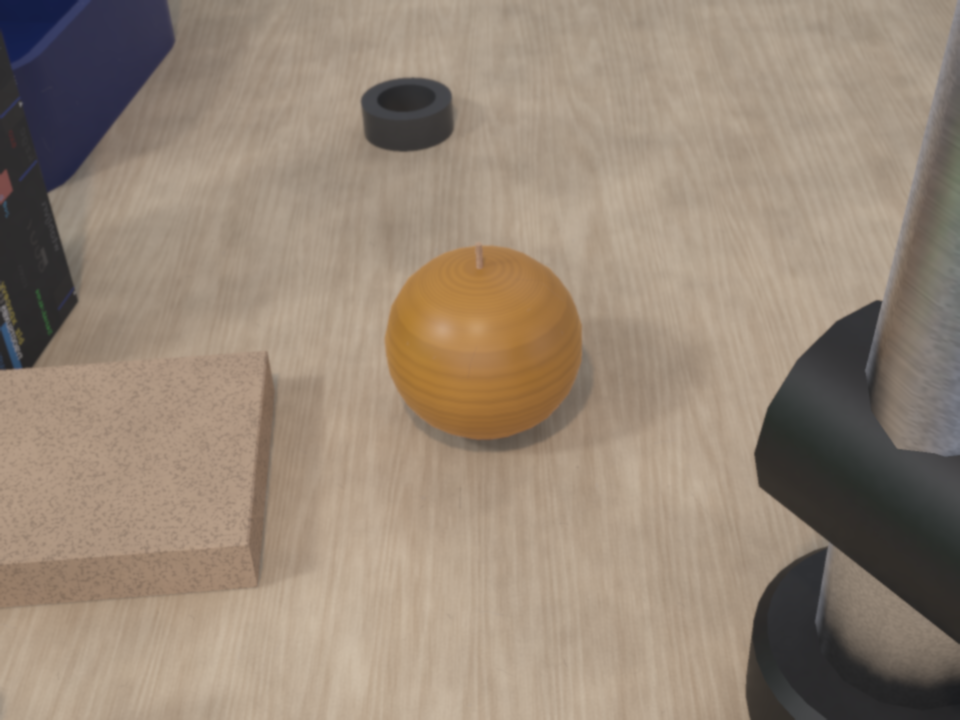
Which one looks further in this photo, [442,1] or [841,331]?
[442,1]

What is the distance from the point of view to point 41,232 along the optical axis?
57.0cm

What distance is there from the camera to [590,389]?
0.544 metres

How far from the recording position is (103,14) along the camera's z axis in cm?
72.4

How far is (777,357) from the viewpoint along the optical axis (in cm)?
55.5

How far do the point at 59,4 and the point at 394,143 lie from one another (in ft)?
0.937

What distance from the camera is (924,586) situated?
12.71 inches

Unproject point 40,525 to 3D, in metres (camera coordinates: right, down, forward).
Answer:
(-0.154, 0.058, 0.463)

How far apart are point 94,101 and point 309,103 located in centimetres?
11.8

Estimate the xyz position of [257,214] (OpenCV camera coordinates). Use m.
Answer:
(-0.112, -0.073, 0.663)

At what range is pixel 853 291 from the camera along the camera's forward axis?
58.9 centimetres

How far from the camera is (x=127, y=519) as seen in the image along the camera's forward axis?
1.521 feet

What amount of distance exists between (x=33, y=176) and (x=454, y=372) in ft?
0.701

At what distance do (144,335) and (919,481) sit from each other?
1.218 feet

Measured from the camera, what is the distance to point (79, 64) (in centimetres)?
70.0

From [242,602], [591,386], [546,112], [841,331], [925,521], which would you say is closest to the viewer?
[925,521]

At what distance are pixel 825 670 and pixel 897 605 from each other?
0.043 metres

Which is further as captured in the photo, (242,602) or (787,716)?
(242,602)

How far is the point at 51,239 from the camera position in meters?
0.579

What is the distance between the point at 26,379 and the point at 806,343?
0.322 metres

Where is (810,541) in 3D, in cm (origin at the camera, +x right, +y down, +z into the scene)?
(11.8, 6.5, 47.2)

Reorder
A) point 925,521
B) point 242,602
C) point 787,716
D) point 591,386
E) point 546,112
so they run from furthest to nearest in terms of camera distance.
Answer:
point 546,112 > point 591,386 > point 242,602 > point 787,716 > point 925,521

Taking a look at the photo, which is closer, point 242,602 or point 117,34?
point 242,602
